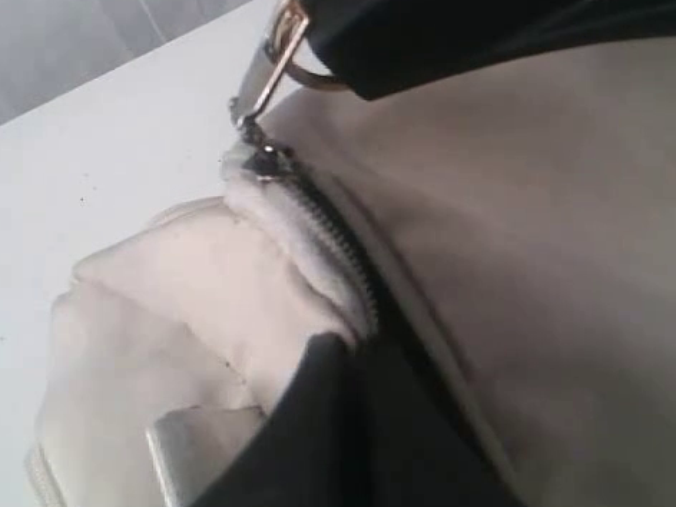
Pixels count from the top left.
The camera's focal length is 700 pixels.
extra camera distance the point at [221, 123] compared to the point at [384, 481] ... 46.6cm
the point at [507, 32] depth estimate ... 10.8cm
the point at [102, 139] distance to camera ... 57.1cm
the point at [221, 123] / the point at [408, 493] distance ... 49.6cm
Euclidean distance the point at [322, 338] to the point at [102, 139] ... 50.5cm
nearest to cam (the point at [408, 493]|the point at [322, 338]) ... the point at [408, 493]
